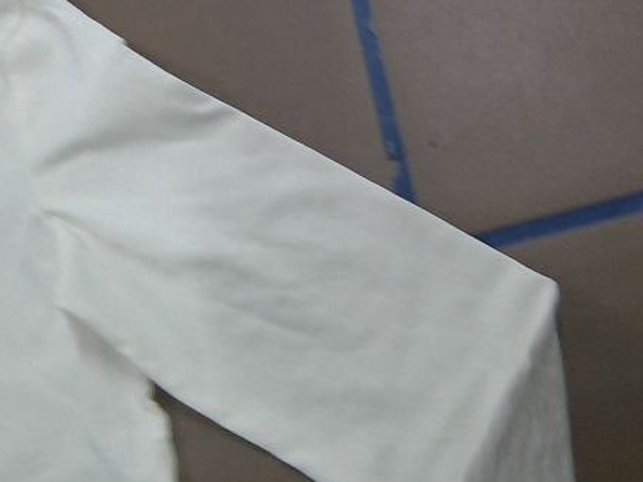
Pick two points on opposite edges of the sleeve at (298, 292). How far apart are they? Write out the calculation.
True size ≈ 14.6 cm
Opposite edges: (213, 418), (372, 183)
Size in the image = √((372 − 213)² + (418 − 183)²) = 284 px
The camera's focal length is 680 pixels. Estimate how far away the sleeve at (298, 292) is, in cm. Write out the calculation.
Distance from the camera = focal length × true size ÷ size in the image = 680 × 14.6 ÷ 284 = 35.0 cm
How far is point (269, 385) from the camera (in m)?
0.345
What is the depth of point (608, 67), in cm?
34.7
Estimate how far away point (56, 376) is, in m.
0.370
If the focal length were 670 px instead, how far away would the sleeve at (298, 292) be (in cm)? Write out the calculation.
Distance from the camera = focal length × true size ÷ size in the image = 670 × 14.6 ÷ 284 = 34.4 cm
